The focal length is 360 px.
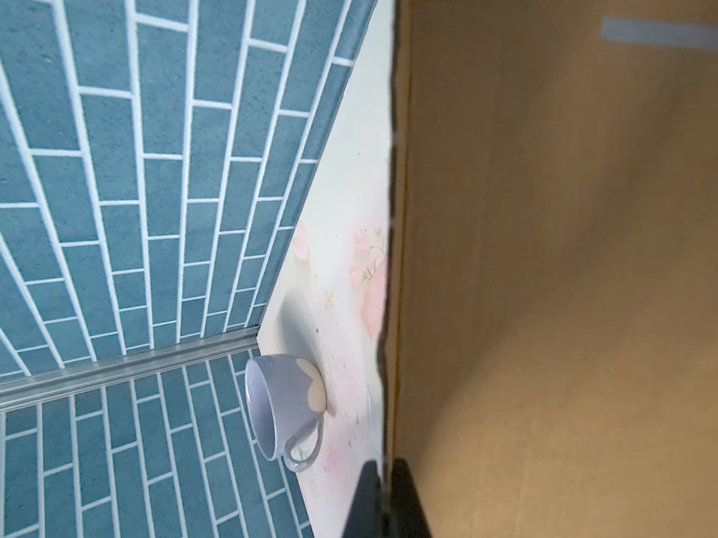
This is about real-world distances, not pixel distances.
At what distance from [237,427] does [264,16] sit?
63.1 centimetres

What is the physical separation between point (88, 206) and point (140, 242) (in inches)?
3.08

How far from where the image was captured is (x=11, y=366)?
22.38 inches

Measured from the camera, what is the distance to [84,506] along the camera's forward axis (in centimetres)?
56.8

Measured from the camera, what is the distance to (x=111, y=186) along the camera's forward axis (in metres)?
0.39

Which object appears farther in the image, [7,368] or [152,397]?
[152,397]

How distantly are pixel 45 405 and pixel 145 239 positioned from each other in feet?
1.20

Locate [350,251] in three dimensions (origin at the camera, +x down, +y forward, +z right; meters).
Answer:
(-0.016, 0.391, -0.007)

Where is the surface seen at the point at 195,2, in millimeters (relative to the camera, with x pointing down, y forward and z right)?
(-193, 292, -125)

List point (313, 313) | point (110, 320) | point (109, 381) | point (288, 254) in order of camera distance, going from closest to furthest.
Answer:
point (313, 313), point (288, 254), point (110, 320), point (109, 381)

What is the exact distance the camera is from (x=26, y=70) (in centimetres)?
28.8

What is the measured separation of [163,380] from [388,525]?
74.1cm

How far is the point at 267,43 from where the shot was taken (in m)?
0.34

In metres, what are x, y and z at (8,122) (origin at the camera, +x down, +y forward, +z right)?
(-0.109, 0.311, -0.278)

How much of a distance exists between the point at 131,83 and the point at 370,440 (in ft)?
1.28

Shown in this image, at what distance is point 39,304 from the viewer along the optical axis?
0.49 m

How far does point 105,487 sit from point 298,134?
1.914 feet

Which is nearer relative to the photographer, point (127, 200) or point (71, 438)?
point (127, 200)

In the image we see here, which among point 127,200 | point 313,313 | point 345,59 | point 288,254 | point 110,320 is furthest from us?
point 110,320

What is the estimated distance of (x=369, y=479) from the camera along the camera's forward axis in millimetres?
85

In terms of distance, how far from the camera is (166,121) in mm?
360

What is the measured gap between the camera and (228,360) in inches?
29.99

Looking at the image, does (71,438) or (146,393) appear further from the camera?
(146,393)
